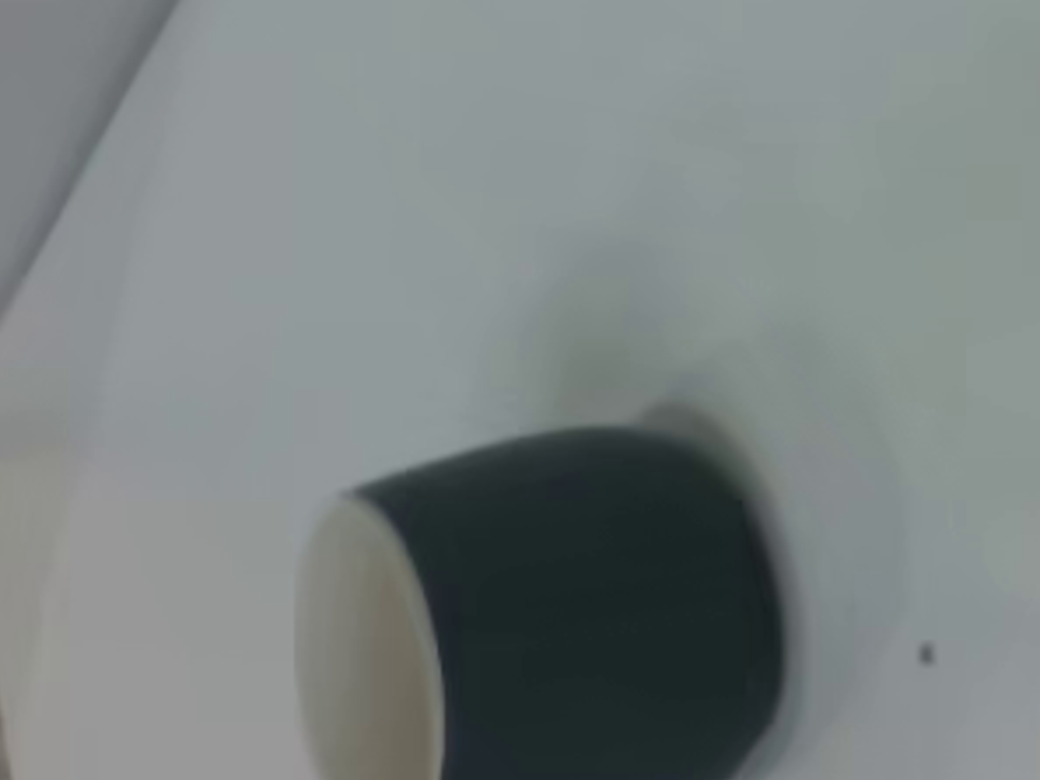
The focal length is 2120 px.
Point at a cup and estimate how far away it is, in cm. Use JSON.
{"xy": [544, 613], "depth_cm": 43.9}
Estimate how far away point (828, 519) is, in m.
0.462
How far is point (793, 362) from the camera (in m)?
0.469
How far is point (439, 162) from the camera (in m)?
0.600
